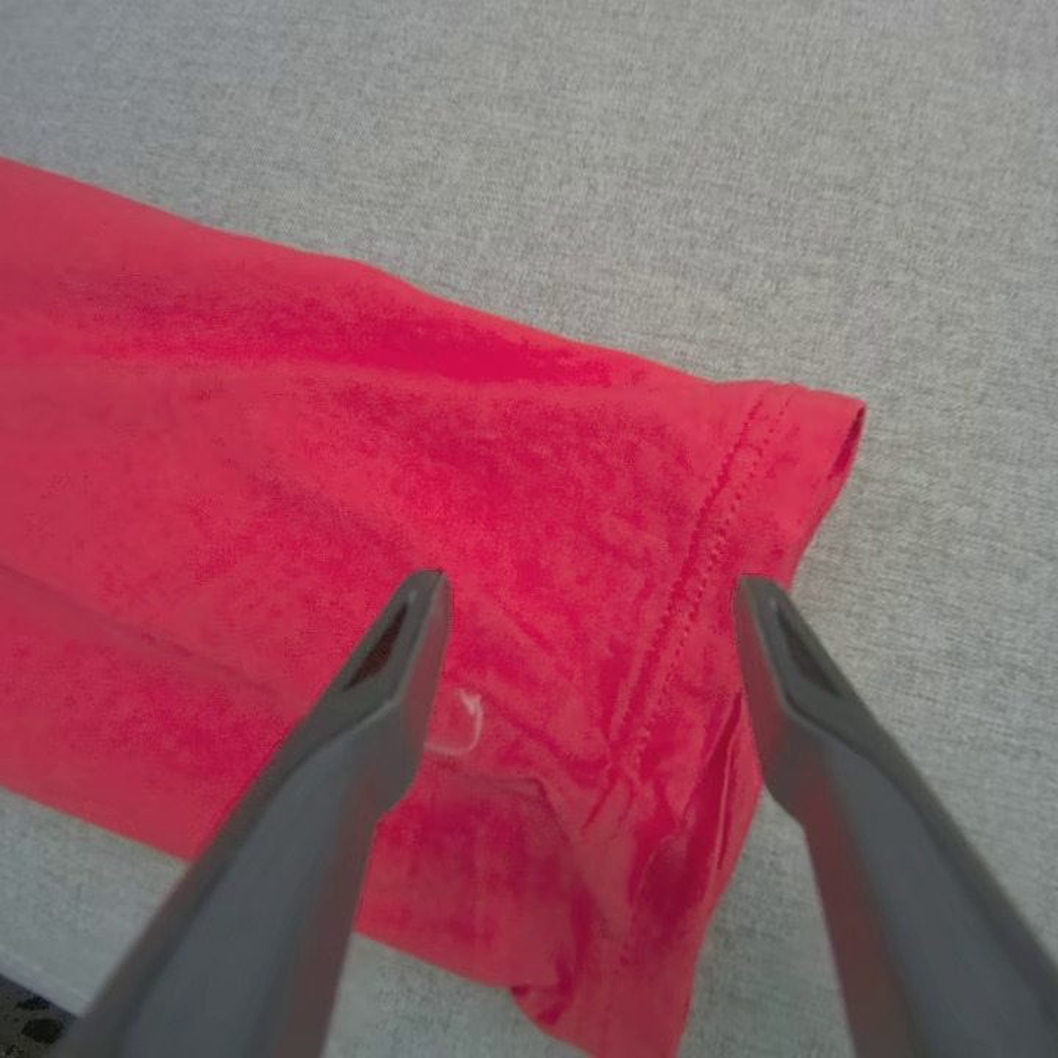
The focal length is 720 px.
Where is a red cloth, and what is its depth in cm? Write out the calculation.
Pixel: (210, 441)
Edge pixels: (69, 813), (244, 238)
Apparent size = √((244 - 69)² + (813 - 238)²) = 601 px
True size ≈ 14.1 cm
Depth = focal length × true size / apparent size = 720 × 14.1 / 601 = 16.9 cm
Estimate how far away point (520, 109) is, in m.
0.192
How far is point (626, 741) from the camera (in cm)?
13.6
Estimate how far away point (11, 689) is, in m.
0.168
